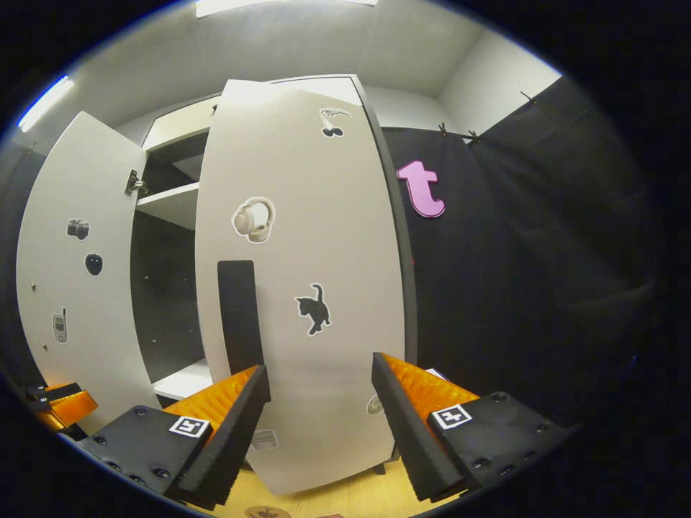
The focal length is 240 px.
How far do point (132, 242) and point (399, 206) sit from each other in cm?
51.5

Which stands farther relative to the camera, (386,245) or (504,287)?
(504,287)

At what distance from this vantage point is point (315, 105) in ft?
1.088

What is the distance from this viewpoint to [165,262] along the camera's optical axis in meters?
0.454

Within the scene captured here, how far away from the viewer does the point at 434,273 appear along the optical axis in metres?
0.840

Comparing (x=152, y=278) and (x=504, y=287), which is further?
(x=504, y=287)

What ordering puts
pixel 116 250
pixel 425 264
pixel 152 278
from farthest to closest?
pixel 425 264 → pixel 152 278 → pixel 116 250

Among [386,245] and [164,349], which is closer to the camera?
[386,245]

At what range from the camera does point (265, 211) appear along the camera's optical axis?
277mm

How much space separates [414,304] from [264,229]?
0.223 metres

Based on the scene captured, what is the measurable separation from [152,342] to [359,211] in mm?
546

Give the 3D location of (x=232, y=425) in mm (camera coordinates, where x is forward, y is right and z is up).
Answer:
(68, -46, -85)

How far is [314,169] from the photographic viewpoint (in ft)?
0.990

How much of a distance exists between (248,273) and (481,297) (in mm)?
923

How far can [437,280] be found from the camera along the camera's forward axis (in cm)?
83.6

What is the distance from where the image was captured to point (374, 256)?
294mm

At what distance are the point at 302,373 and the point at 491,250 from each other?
96.1 centimetres

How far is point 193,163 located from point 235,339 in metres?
0.538

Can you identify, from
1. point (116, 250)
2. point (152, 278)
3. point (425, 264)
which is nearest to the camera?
point (116, 250)

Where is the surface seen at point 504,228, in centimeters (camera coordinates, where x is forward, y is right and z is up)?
(87.2, 74.3, 16.1)

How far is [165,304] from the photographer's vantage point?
0.438m

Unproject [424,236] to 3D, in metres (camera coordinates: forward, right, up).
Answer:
(0.861, 0.310, 0.100)

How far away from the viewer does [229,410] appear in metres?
0.079
